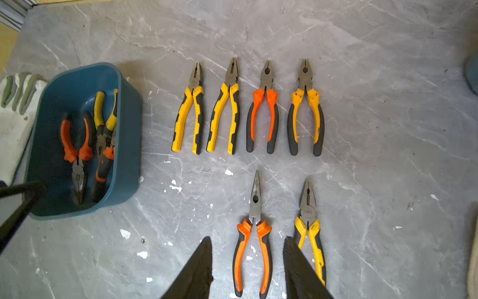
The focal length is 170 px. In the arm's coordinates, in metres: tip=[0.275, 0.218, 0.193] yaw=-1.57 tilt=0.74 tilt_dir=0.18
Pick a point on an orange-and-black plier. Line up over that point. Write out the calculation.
Orange-and-black plier: at (244, 227)
Where the gripper would land: (262, 216)
Gap right in the image ≈ -0.025 m
Gap up in the image ≈ -0.015 m
Image right, in the arm's axes = (cos(yaw), sin(yaw)) = (cos(-1.57), sin(-1.57)) = (0.001, -1.000)
Image up, in the arm's axes = (-sin(yaw), cos(yaw)) = (1.000, 0.001)
Move = gap right × image right + gap up × image up = -0.025 × (0.001, -1.000) + (-0.015) × (1.000, 0.001) = (-0.015, 0.025) m
New position = tip + move = (0.275, 0.218) + (-0.015, 0.025) = (0.260, 0.243) m
Length of the move = √((-0.015)² + 0.025²) = 0.029 m
Lined up already (within 0.02 m)? 0.029 ≥ 0.02, so no
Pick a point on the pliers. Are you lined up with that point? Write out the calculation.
Pliers: at (266, 89)
Where the gripper would land: (262, 216)
Gap right in the image ≈ 0.012 m
Gap up in the image ≈ 0.206 m
Image right, in the arm's axes = (cos(yaw), sin(yaw)) = (cos(-1.57), sin(-1.57)) = (0.001, -1.000)
Image up, in the arm's axes = (-sin(yaw), cos(yaw)) = (1.000, 0.001)
Move = gap right × image right + gap up × image up = 0.012 × (0.001, -1.000) + 0.206 × (1.000, 0.001) = (0.206, -0.012) m
New position = tip + move = (0.275, 0.218) + (0.206, -0.012) = (0.481, 0.206) m
Length of the move = √(0.206² + (-0.012)²) = 0.206 m
Lined up (within 0.02 m)? 0.206 ≥ 0.02, so no
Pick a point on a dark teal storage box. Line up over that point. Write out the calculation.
Dark teal storage box: at (68, 95)
Where the gripper would land: (262, 216)
Gap right in the image ≈ -0.363 m
Gap up in the image ≈ 0.199 m
Image right, in the arm's axes = (cos(yaw), sin(yaw)) = (cos(-1.57), sin(-1.57)) = (0.001, -1.000)
Image up, in the arm's axes = (-sin(yaw), cos(yaw)) = (1.000, 0.001)
Move = gap right × image right + gap up × image up = -0.363 × (0.001, -1.000) + 0.199 × (1.000, 0.001) = (0.199, 0.363) m
New position = tip + move = (0.275, 0.218) + (0.199, 0.363) = (0.474, 0.581) m
Length of the move = √(0.199² + 0.363²) = 0.414 m
Lined up already (within 0.02 m)? 0.414 ≥ 0.02, so no
